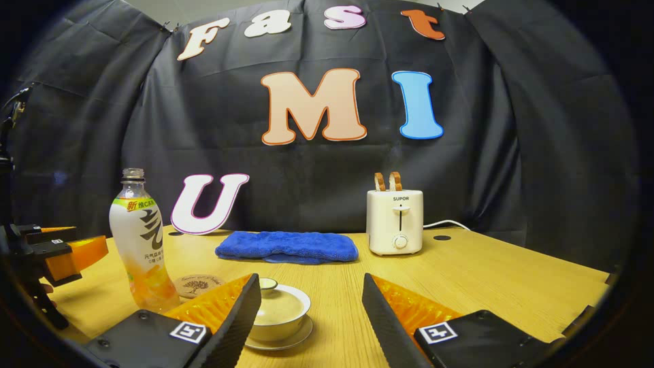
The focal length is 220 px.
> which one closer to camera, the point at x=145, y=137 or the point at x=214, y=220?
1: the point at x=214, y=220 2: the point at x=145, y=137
1
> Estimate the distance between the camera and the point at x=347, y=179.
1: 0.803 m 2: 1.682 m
1
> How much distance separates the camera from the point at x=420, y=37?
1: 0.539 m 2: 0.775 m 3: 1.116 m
2
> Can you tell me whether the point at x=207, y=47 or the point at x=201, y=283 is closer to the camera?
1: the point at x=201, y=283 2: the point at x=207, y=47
1
